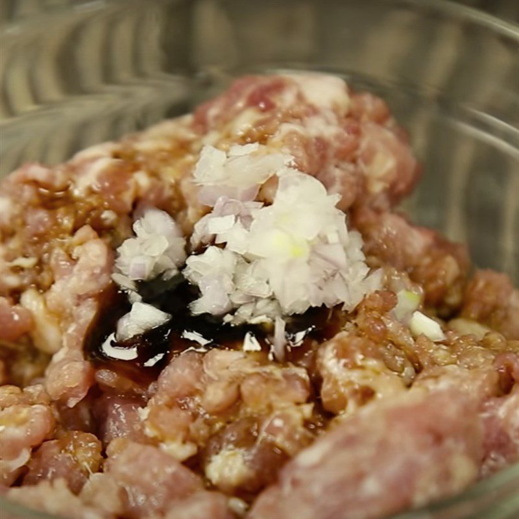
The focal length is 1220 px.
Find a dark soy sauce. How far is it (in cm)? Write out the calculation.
Location: (194, 331)
Opposite edges: (87, 335), (338, 327)
Span in the image = sqrt((338 - 87)^2 + (335 - 327)^2) = 251 px
True span: about 5.1 cm
Depth = focal length * true span / span in the image = 1220 * 5.1 / 251 = 24.8 cm
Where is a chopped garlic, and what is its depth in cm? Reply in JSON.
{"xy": [425, 327], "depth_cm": 25.3}
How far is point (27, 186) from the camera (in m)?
0.267
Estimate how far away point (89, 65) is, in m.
0.337
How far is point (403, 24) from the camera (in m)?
0.333
